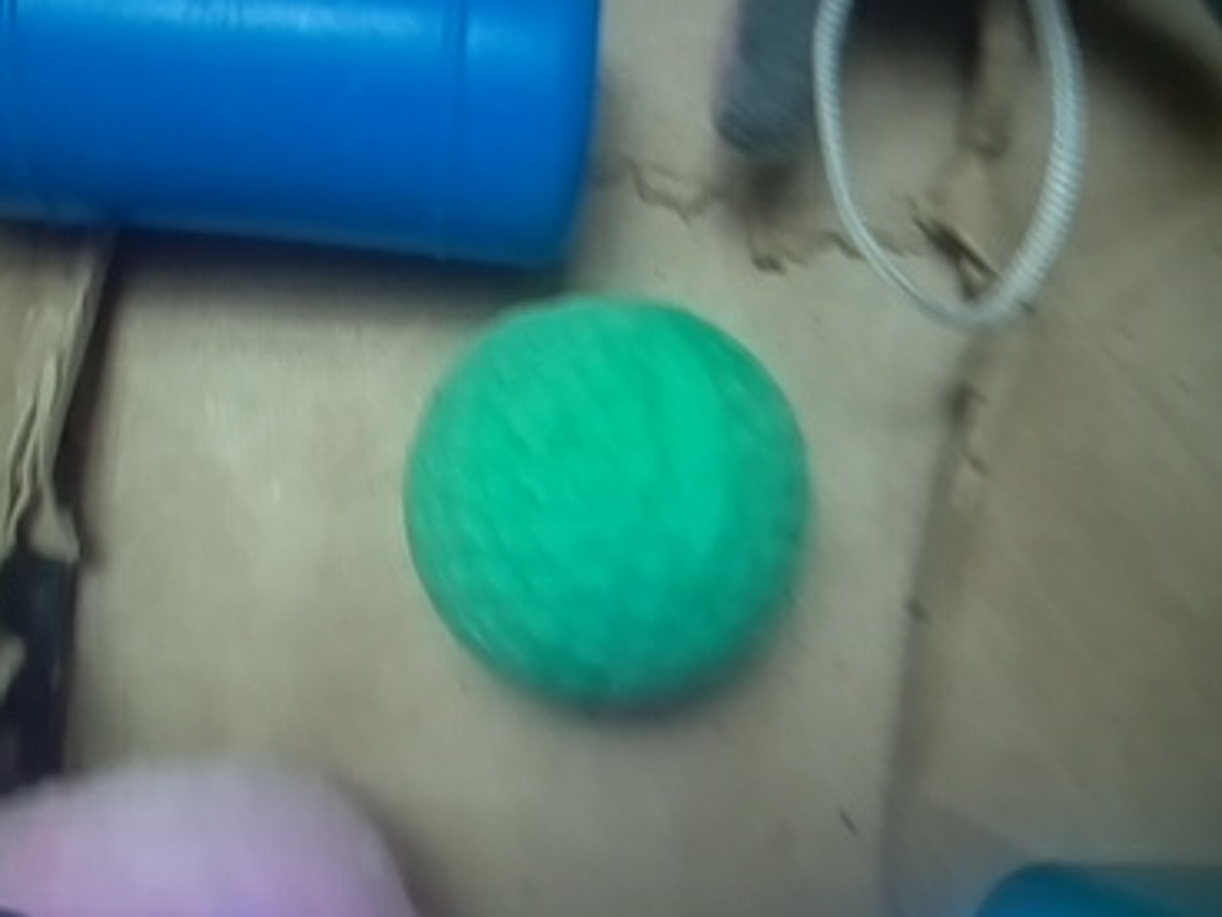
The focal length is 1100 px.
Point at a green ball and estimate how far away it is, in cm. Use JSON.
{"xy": [606, 496], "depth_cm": 10.3}
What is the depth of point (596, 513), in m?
0.103
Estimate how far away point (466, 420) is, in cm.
10.9
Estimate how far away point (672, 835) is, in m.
0.130
